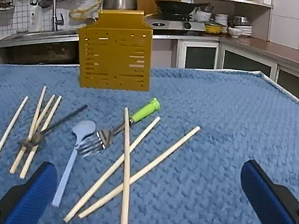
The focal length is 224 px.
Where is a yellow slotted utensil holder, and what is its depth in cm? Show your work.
Position in the image: (115, 56)
Edges: (79, 48), (151, 51)
Span in pixels = √((151 - 79)² + (51 - 48)²) = 72 px
Actual span ≈ 14.9 cm
Distance from the camera = focal length · actual span / span in pixels = 224 · 14.9 / 72 = 46.4 cm
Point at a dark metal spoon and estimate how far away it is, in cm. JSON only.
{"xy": [54, 125], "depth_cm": 31.0}
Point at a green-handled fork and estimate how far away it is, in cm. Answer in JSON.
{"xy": [145, 110], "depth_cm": 36.4}
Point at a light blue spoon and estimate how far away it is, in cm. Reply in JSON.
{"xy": [75, 152], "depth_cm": 26.3}
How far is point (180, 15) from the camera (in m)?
1.53
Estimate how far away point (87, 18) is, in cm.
167.0
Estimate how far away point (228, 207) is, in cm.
19.3
